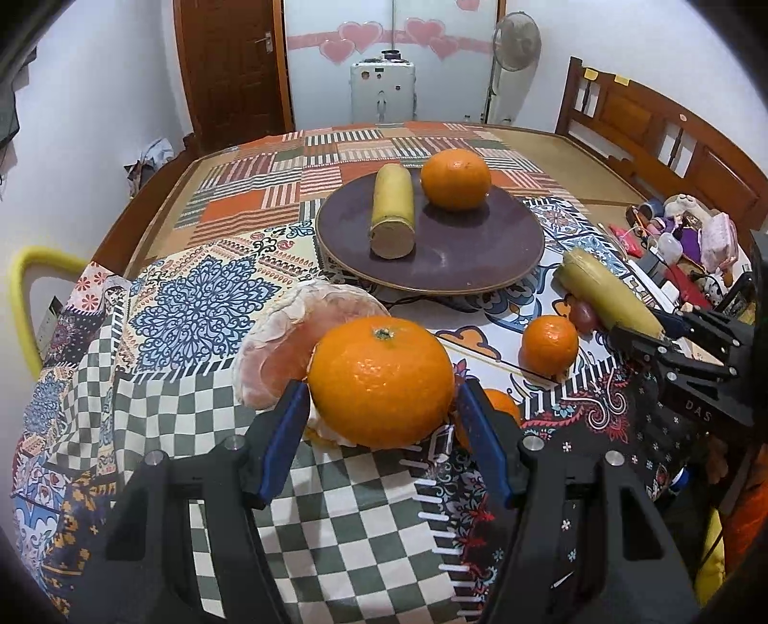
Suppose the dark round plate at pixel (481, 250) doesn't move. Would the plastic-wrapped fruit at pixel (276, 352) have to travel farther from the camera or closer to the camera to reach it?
farther
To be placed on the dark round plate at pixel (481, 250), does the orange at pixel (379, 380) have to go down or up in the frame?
up
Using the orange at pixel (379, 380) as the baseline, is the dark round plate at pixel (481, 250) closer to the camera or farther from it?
farther
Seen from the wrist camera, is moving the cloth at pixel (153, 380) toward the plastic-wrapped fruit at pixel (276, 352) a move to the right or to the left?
right
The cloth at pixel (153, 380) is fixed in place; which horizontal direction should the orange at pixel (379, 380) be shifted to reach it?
left
